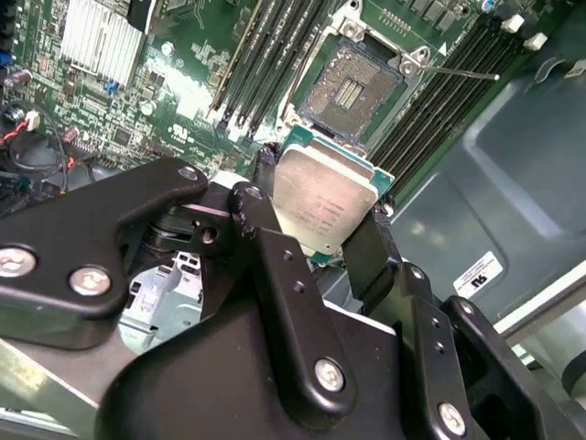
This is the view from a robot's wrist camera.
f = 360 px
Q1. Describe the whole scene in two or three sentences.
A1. Black gripper fingers with silver screws fill the lower part of the view and hold a square processor with a metal top and green edges. Beyond it is a green circuit board with an open CPU socket flanked by rows of black memory slots. A grey metal panel with a small white label is on the right, and some wires are visible on the left.

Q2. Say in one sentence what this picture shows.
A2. A black robotic gripper holds a CPU near an open socket on a green circuit board inside a metal chassis.

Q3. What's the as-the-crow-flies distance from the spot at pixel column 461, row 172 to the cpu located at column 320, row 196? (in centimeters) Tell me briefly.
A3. Just about 15.8 cm.

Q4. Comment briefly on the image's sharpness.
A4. Slightly soft, but main objects are clear.

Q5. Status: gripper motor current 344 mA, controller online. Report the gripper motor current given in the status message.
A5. 344 mA

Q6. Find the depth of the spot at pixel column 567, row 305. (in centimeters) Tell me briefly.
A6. Close to 15.8 cm.

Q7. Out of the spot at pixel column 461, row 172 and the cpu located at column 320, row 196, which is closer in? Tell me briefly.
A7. Should be the cpu located at column 320, row 196.

